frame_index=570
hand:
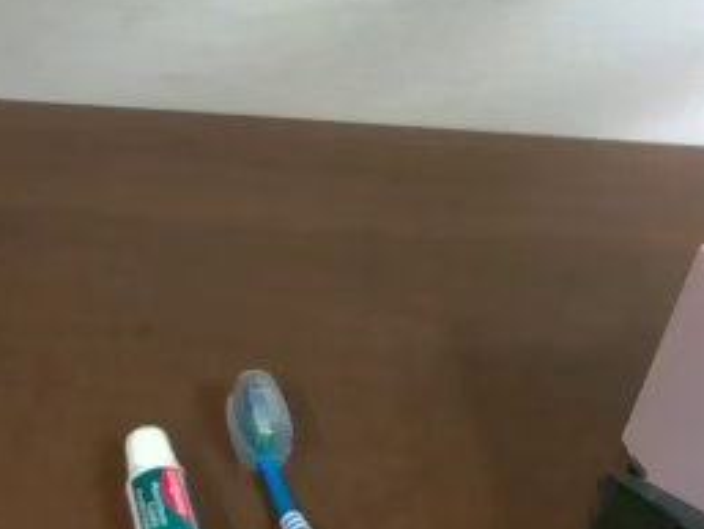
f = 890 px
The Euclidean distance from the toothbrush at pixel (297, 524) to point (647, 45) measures 18 inches.
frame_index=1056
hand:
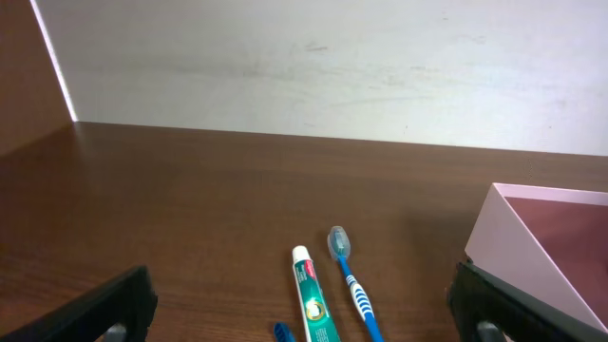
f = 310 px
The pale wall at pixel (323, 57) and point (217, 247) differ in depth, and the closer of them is point (217, 247).
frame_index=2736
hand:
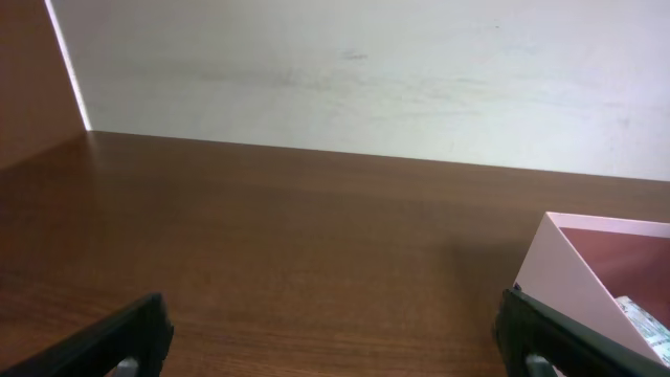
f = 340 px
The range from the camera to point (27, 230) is 15 inches.
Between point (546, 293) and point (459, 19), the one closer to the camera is point (546, 293).
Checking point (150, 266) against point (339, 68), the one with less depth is point (150, 266).
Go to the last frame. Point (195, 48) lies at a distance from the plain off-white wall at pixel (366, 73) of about 12 inches.
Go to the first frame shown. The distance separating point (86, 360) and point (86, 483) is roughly 3 inches.
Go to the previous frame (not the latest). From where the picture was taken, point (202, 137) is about 24 inches away.
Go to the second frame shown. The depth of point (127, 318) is 3 inches.
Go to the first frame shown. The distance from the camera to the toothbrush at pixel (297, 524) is 12 inches.
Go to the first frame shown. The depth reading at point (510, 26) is 24 inches.
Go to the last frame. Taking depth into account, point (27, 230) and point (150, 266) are 7 inches apart.
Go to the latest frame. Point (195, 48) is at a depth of 23 inches.
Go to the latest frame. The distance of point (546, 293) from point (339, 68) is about 17 inches.
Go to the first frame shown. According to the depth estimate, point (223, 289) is 17 inches from the camera.
